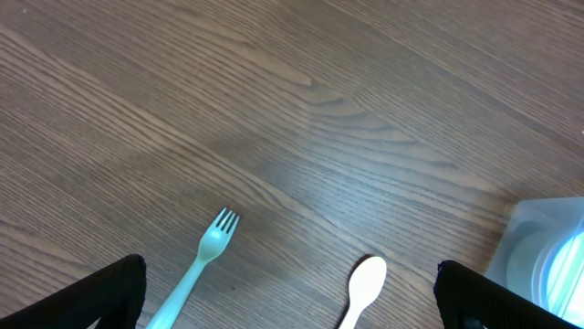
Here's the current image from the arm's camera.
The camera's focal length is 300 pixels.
Operator: distance from camera to the fork at (205, 256)? Give it in centimeters. No need to be exact.
Robot: around 30 centimetres
Operator: What's the distance between the spoon at (362, 285) and the fork at (205, 256)? Give it in centimeters. No need to be exact.
Robot: around 16 centimetres
Operator: Give the depth of the spoon at (362, 285) relative to the camera. Give it in centimeters. No need to be exact.
Robot: around 30 centimetres
Operator: the camera and the spot at (541, 269) more than 20 centimetres apart?
Robot: yep
Operator: Do you think the spot at (554, 27) or the spot at (133, 213) is closer to the camera?
Robot: the spot at (133, 213)
